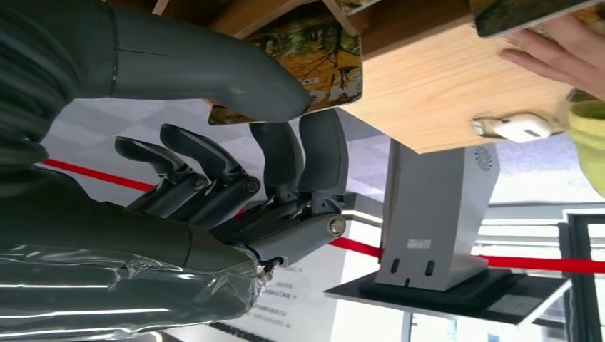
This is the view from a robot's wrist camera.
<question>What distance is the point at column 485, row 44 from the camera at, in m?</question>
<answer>Roughly 0.309 metres</answer>
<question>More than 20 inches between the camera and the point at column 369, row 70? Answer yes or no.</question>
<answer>No</answer>
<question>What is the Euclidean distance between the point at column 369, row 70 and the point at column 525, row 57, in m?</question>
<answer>Roughly 0.149 metres</answer>
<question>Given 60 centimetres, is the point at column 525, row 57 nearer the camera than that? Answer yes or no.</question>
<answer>Yes</answer>
